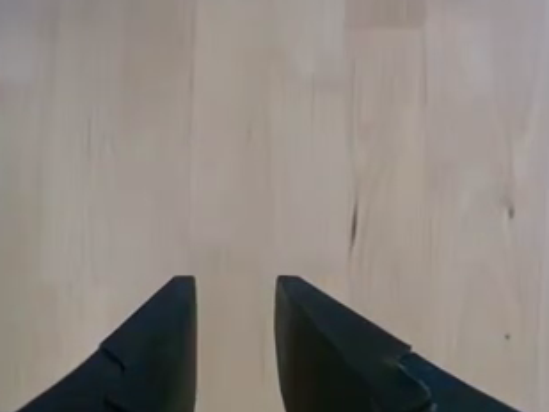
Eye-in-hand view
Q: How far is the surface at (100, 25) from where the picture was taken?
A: About 14.4 in.
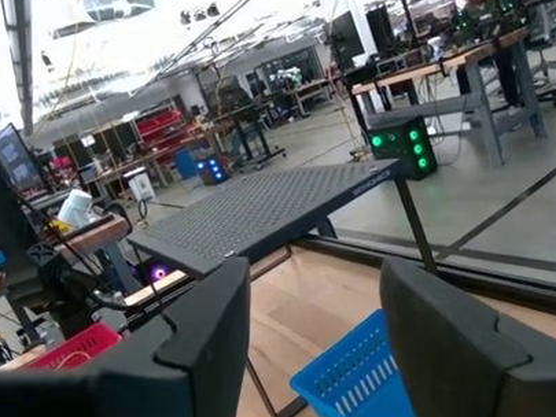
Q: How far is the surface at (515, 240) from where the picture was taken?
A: About 85.3 in.
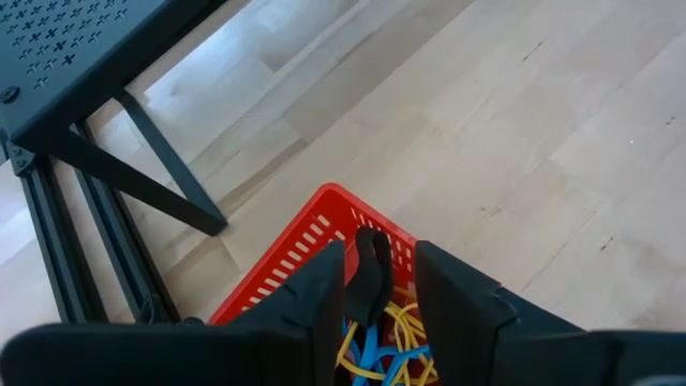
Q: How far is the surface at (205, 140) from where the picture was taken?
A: About 13.0 in.
